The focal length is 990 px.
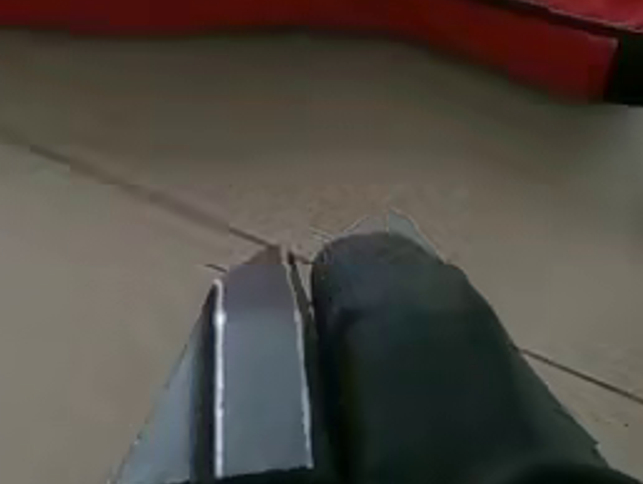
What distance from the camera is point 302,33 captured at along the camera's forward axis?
0.811 ft

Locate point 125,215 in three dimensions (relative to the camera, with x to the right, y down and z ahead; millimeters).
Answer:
(-40, -6, 201)

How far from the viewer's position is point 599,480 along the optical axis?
0.063 m

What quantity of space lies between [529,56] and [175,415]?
19.8cm

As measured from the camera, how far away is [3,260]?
18.6 centimetres

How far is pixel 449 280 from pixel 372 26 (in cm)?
18.0

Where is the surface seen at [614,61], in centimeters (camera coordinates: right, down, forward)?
(7.1, -4.4, 24.8)

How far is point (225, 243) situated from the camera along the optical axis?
205mm

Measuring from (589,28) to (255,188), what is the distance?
0.091 metres

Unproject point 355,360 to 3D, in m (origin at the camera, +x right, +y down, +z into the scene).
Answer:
(0.002, 0.008, 0.069)

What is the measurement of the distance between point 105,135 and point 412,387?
0.157 meters

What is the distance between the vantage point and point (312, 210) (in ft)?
0.711

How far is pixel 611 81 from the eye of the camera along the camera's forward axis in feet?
0.826

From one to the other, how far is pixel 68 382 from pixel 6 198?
0.043 metres

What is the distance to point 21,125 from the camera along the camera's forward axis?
0.675 ft

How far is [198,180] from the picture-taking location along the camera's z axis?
0.212 meters

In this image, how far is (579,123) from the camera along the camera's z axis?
259 millimetres
